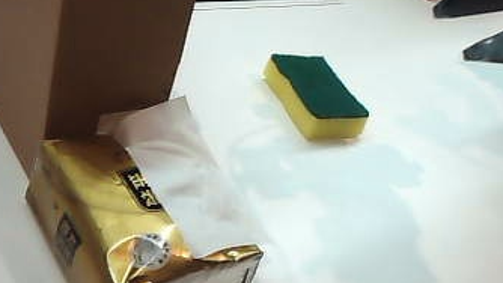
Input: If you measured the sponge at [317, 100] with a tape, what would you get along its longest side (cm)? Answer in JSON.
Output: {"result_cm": 11.5}
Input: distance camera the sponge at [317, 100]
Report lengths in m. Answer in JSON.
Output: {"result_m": 0.673}
